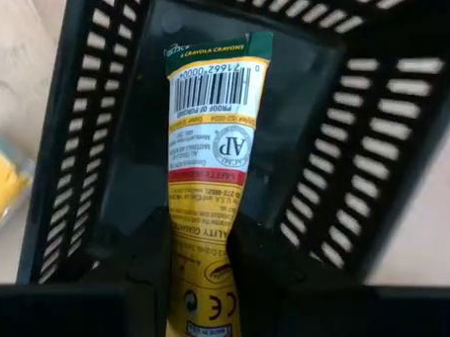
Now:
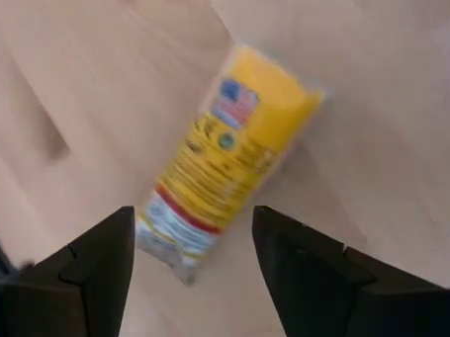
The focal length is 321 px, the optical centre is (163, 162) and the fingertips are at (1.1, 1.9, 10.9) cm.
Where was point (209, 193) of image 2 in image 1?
out of view
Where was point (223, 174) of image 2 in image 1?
out of view
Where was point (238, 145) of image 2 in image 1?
out of view
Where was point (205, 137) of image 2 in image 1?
out of view
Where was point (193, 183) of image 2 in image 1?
out of view
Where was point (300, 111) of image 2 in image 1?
[14, 187]
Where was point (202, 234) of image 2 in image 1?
out of view
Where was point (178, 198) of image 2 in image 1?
out of view
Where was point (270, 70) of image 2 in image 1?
out of view
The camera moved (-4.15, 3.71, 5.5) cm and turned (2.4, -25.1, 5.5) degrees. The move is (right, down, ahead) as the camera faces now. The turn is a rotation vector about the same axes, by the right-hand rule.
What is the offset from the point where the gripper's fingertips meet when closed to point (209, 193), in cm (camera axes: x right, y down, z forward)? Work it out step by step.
Same point in image 1: out of view, so can't triangulate
Depth ≈ 11.7 cm
Right of the camera = (x - centre x) * depth / focal length = (209 - 163) * 11.7 / 321 = 1.7 cm
Down from the camera = (y - centre y) * depth / focal length = (193 - 162) * 11.7 / 321 = 1.1 cm
Offset = (right, down, depth) - fingertips = (1.7, 1.1, 11.7) - (1.1, 1.9, 10.9) = (0.6, -0.8, 0.8) cm
Would the fingertips close on that exact spot? maybe
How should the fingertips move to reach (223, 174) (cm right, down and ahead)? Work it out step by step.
Same point in image 1: out of view, so can't triangulate
Depth ≈ 11.3 cm
Right of the camera = (x - centre x) * depth / focal length = (223 - 163) * 11.3 / 321 = 2.1 cm
Down from the camera = (y - centre y) * depth / focal length = (174 - 162) * 11.3 / 321 = 0.4 cm
Offset = (right, down, depth) - fingertips = (2.1, 0.4, 11.3) - (1.1, 1.9, 10.9) = (1.0, -1.5, 0.4) cm
Would the fingertips close on that exact spot? maybe
